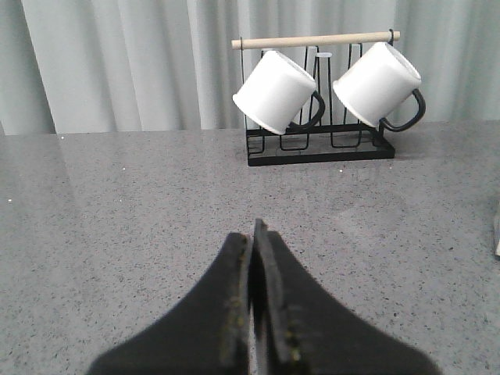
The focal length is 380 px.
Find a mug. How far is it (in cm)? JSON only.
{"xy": [275, 91], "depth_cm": 51.5}
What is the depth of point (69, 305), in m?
0.35
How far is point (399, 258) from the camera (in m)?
0.38
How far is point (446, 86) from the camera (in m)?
0.74
